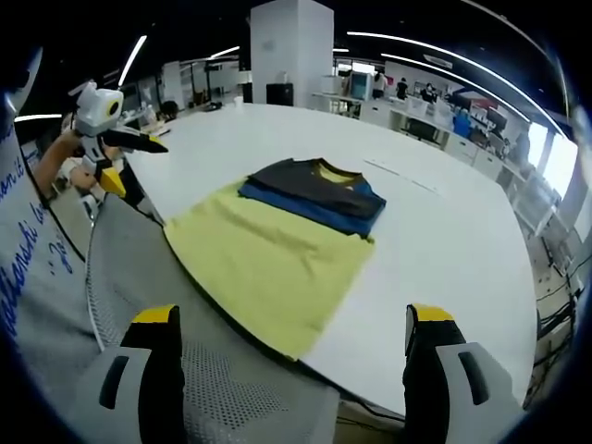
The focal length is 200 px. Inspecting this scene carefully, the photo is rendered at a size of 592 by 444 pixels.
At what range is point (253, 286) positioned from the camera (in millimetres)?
275

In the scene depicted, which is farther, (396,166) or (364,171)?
(396,166)

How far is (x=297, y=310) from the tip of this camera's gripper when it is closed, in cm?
13.6

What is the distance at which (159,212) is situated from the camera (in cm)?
40.3

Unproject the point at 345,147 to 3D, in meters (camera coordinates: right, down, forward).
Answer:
(0.201, -0.285, 0.690)

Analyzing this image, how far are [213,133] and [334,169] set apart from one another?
0.68m

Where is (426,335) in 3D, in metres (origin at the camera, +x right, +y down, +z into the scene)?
(0.061, 0.052, 0.063)

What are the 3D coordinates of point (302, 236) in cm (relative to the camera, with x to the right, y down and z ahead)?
(1.8, 2.5, 34.5)

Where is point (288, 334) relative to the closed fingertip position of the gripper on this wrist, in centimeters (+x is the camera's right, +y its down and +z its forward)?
(-1.7, 8.7, 9.2)

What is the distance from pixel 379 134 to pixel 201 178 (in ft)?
2.82

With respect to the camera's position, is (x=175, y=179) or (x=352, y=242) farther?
(x=175, y=179)

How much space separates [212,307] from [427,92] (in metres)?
6.40

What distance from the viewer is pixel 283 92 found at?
7.827ft

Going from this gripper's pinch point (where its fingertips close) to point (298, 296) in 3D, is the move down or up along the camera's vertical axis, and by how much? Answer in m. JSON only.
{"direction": "down", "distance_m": 0.050}

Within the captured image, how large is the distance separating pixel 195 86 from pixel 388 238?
704.9 centimetres

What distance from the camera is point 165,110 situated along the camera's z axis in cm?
382.0

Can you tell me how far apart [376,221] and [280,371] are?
1.081 feet

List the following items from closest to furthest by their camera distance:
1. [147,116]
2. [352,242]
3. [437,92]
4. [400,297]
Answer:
[400,297]
[352,242]
[147,116]
[437,92]

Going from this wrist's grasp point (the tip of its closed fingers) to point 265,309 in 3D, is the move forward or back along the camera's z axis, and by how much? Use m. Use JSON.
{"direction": "forward", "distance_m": 0.120}

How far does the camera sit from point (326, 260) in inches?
12.18

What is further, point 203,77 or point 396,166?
point 203,77

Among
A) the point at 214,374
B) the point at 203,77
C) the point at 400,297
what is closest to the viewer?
the point at 214,374

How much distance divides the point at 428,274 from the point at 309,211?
10.55 inches

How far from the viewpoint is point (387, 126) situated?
202.3cm

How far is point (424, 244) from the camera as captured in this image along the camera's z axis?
334 millimetres

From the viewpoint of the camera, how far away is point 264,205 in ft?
1.36

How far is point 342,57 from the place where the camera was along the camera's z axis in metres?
4.48
